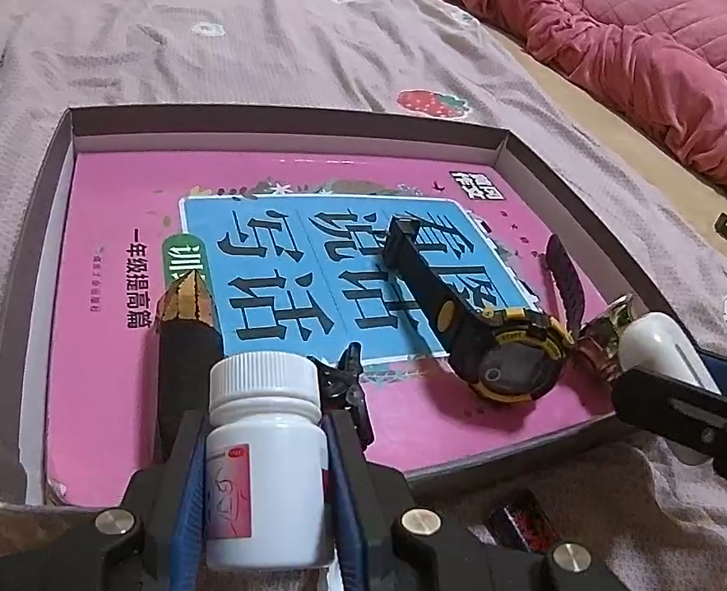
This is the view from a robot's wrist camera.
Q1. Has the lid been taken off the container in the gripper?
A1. No, its cap is still on.

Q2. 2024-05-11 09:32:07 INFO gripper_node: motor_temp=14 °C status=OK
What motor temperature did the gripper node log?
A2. 14 °C

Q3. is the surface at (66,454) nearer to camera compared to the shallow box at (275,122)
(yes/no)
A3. yes

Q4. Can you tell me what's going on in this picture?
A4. A gripper holds a white bottle in front of a shallow box on a bed, with a pink Chinese book, a digital watch and other small items in the box.

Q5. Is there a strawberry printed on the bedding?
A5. Yes, a red one

